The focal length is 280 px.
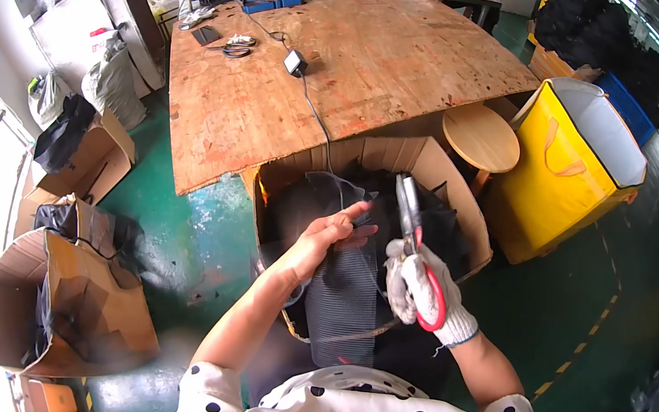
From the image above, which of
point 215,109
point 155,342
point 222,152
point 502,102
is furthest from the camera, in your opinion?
point 502,102

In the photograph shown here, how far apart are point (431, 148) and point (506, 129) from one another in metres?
0.303

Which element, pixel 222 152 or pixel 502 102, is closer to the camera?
pixel 222 152

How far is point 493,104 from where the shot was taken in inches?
41.47

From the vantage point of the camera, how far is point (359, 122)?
1.872ft

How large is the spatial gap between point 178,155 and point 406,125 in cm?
80.5

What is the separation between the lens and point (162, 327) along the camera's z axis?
3.314 ft

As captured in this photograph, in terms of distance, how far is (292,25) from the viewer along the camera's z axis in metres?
0.794

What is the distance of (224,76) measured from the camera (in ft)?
2.159

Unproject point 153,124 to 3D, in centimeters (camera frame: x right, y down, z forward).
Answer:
(-126.2, -58.9, 162.8)

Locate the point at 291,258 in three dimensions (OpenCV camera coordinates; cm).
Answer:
(-4.9, 6.8, 34.6)

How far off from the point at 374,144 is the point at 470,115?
350mm

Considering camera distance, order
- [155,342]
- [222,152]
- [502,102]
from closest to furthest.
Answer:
[222,152] → [155,342] → [502,102]

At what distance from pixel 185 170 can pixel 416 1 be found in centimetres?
120.7

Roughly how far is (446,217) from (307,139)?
358 mm

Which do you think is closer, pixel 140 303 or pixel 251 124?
pixel 251 124

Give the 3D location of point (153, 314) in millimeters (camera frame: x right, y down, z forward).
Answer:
(-825, 523, 1035)

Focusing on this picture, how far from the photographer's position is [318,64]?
666 millimetres

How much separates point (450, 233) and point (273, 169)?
48.2 centimetres

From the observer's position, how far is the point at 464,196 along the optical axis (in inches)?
26.28

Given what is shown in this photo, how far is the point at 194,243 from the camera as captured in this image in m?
1.225

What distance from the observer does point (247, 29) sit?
2.581 ft
